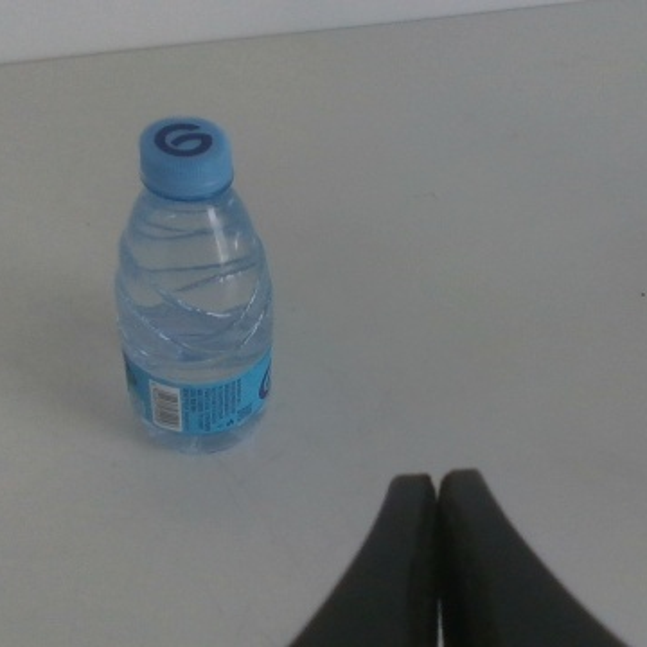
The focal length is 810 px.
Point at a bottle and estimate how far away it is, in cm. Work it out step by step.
Position in the image: (194, 288)
Edge pixels: (115, 294), (268, 275)
Size in pixels = sqrt((268 - 115)^2 + (294 - 275)^2) = 154 px
Actual size: about 5.9 cm
Distance from the camera = focal length * actual size / size in pixels = 810 * 5.9 / 154 = 31.0 cm
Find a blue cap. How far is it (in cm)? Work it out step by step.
Position in the image: (187, 155)
Edge pixels: (141, 158), (230, 158)
Size in pixels = 230 - 141 = 89 px
Actual size: about 2.9 cm
Distance from the camera = focal length * actual size / size in pixels = 810 * 2.9 / 89 = 26.4 cm
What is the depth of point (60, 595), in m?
0.331
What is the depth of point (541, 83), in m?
0.660
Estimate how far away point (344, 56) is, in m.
0.638
